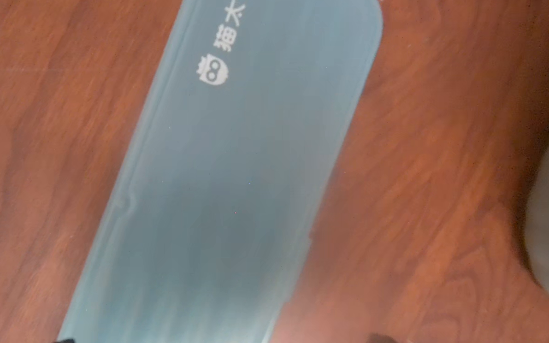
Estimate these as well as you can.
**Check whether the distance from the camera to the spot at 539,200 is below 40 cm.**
Yes.

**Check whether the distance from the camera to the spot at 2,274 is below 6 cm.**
No.

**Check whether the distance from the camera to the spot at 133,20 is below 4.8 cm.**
No.

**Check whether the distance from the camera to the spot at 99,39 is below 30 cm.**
Yes.

